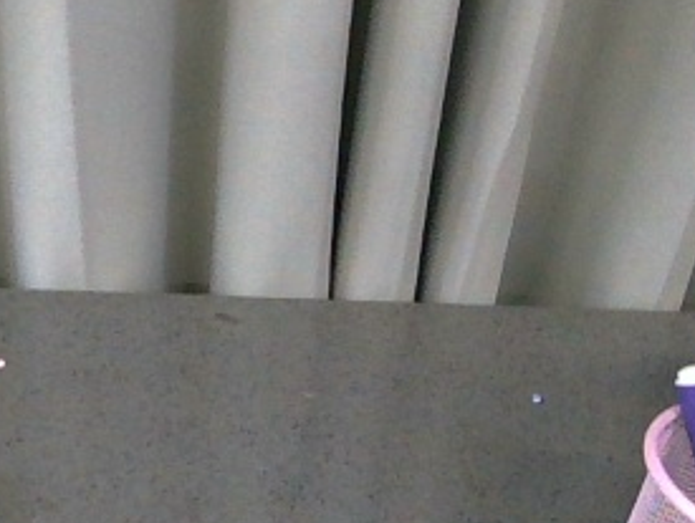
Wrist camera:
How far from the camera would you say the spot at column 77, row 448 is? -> 0.509 m
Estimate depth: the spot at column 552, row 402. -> 0.602 m
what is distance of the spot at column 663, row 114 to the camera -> 0.647 m
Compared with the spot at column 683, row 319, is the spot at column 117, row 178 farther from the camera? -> nope
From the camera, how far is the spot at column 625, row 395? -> 0.617 m
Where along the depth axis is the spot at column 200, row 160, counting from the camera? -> 0.640 m
